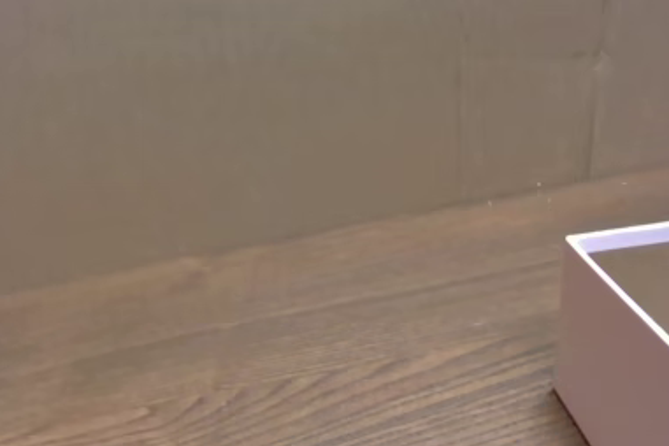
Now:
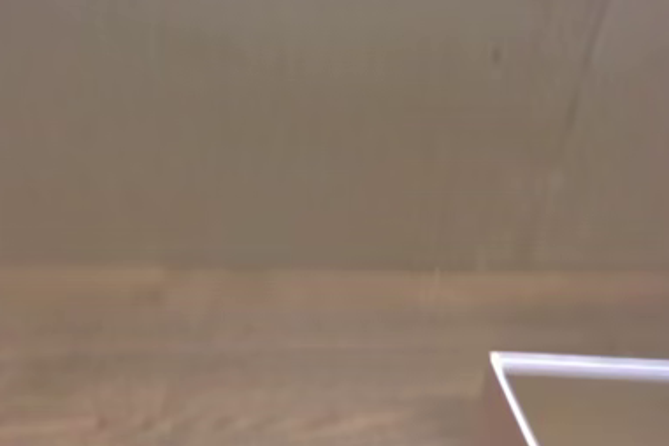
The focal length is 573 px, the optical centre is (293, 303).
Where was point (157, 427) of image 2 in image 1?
[210, 403]
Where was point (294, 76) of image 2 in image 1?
[289, 19]
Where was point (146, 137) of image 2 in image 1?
[153, 121]
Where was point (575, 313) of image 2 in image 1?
[657, 208]
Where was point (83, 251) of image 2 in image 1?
[116, 255]
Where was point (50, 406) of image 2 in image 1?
[97, 403]
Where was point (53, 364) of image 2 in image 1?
[98, 363]
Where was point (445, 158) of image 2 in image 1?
[471, 73]
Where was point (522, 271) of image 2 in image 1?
[585, 182]
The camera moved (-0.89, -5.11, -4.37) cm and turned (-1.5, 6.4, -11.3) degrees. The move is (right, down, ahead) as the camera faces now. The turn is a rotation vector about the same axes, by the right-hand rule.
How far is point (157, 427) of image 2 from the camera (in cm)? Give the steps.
In image 1: (210, 403)
Lens distortion: small
With the camera's turn undone = (210, 403) rotated by (1.5, -6.4, 11.3) degrees = (127, 365)
Shift in y = 365 − 427 = -62 px
Pixels from centre = 365 − 303 = 62 px
Depth = (focal length × move down − pixels from centre × move ahead) / shift = (573 × (-5.11) − 62 × (-4.37)) / (-62) = (-2928.03 − (-270.94)) / (-62) = -2657.09 / (-62) = 42.9 cm
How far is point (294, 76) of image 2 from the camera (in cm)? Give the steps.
In image 1: (289, 19)
Lens distortion: small
With the camera's turn undone = (289, 19) rotated by (1.5, -6.4, 11.3) degrees = (283, -2)
Shift in y = -2 − 76 = -78 px
Pixels from centre = -2 − 303 = -305 px
Depth = (focal length × move down − pixels from centre × move ahead) / shift = (573 × (-5.11) − (-305) × (-4.37)) / (-78) = (-2928.03 − 1332.85) / (-78) = -4260.88 / (-78) = 54.6 cm
